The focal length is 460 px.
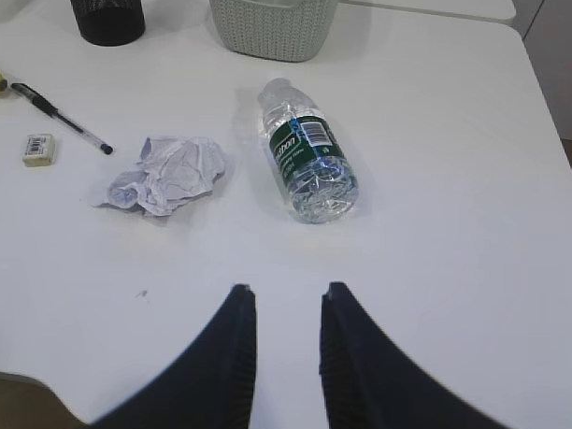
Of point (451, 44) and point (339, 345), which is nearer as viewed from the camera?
point (339, 345)

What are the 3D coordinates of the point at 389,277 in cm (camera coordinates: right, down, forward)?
(8.8, 5.3, 39.0)

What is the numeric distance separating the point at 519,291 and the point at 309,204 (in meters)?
0.191

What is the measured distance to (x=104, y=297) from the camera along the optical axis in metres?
0.364

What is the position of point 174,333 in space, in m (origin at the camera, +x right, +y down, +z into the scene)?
(-0.084, 0.089, 0.350)

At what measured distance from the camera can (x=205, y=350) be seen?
0.280 ft

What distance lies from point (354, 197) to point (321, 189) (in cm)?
3.9

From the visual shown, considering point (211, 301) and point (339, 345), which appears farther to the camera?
point (211, 301)

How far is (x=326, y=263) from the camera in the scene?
395 millimetres

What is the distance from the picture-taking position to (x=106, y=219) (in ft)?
1.338

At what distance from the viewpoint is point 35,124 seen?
1.546 ft

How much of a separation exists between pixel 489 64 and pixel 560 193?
0.214 metres

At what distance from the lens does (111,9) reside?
53.8 centimetres

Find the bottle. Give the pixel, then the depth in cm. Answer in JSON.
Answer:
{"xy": [307, 153], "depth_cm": 39.4}

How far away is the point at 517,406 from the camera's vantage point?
0.333 meters

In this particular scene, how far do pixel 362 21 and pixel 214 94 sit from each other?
252 millimetres

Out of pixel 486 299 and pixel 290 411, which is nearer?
pixel 290 411

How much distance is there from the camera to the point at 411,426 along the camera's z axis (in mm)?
62
